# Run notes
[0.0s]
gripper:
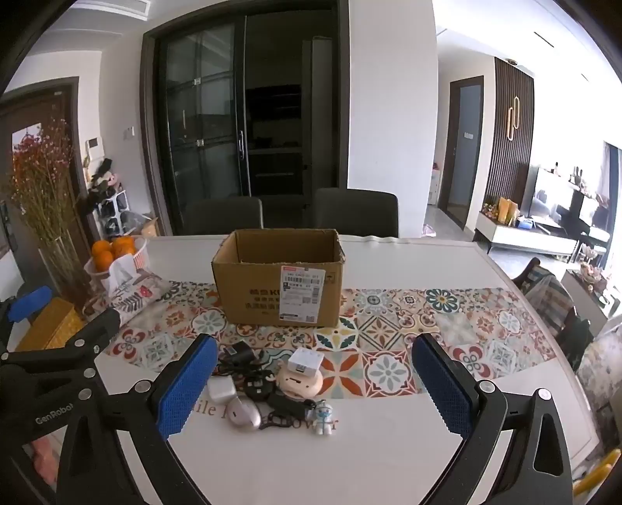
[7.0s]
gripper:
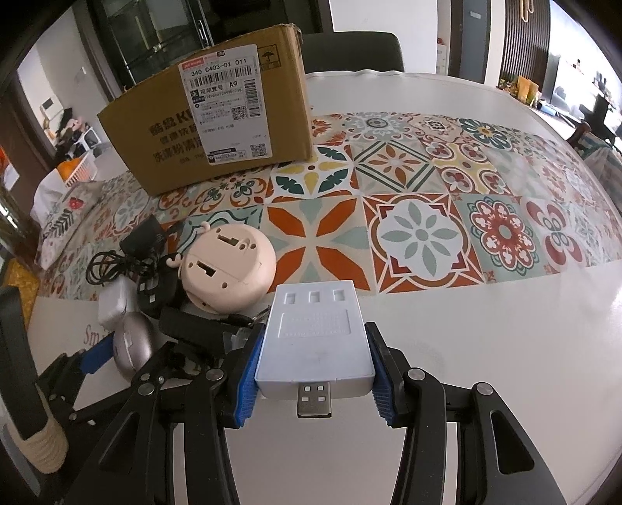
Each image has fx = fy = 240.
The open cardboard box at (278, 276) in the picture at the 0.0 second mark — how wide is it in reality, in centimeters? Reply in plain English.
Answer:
The estimated width of the open cardboard box at (278, 276) in the picture at the 0.0 second mark is 23.4 centimetres.
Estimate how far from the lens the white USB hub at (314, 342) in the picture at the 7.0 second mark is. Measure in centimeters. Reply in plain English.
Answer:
The white USB hub at (314, 342) in the picture at the 7.0 second mark is at a depth of 10.0 centimetres.
